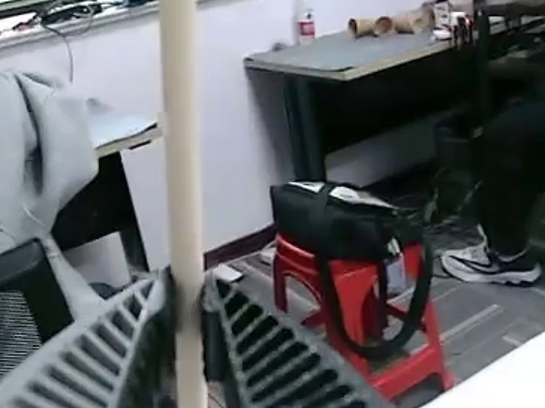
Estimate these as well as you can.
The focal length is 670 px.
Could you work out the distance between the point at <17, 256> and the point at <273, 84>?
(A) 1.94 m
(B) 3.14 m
(A)
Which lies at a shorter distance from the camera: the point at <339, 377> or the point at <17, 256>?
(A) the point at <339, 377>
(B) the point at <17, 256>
(A)
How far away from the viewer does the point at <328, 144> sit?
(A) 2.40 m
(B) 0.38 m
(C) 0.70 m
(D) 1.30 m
(A)
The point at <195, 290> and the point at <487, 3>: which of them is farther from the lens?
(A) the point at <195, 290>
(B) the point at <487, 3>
(B)
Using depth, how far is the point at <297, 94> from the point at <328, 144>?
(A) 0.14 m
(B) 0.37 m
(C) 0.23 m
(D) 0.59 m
(C)
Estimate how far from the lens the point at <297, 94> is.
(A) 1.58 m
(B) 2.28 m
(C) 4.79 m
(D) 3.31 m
(B)
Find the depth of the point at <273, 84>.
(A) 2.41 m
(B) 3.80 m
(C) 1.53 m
(A)
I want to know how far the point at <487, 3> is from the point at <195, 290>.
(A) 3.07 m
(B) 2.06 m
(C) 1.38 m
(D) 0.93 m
(B)
